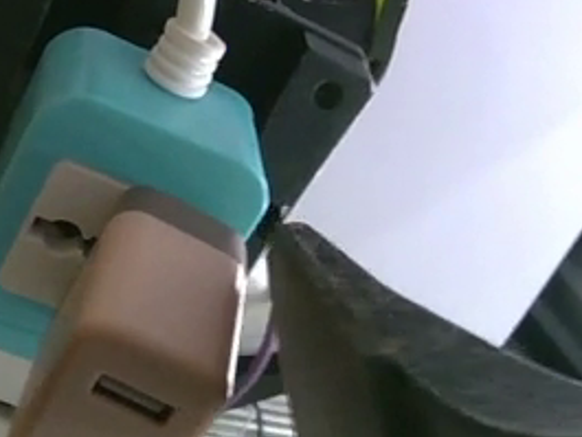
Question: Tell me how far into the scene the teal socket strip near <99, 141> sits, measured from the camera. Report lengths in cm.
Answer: Approximately 15.7 cm.

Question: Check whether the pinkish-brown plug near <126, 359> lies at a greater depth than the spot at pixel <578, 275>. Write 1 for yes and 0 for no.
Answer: 0

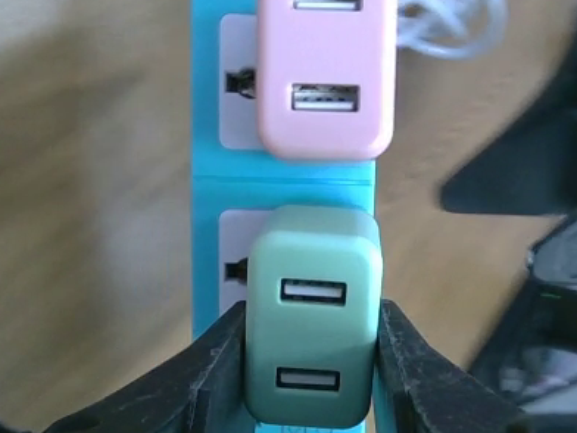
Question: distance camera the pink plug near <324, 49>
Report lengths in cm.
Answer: Approximately 11.9 cm.

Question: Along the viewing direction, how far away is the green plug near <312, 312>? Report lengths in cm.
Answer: Approximately 11.4 cm.

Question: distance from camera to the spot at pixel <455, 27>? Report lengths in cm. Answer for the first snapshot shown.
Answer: Approximately 92.0 cm.

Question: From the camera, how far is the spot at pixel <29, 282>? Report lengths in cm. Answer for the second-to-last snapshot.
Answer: Approximately 16.9 cm.

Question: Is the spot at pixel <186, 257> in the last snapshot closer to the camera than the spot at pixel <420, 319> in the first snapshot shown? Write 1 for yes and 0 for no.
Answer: 0

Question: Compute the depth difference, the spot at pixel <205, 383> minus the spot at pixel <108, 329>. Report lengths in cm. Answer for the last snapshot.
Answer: Approximately -13.2 cm.

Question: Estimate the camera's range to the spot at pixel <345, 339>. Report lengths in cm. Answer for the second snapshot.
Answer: Approximately 11.4 cm.

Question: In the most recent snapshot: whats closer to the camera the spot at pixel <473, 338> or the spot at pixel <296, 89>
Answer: The spot at pixel <296, 89>.

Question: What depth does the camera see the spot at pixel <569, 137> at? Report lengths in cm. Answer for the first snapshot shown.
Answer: Approximately 103.8 cm.

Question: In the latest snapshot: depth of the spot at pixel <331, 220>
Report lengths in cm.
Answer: Approximately 12.3 cm.

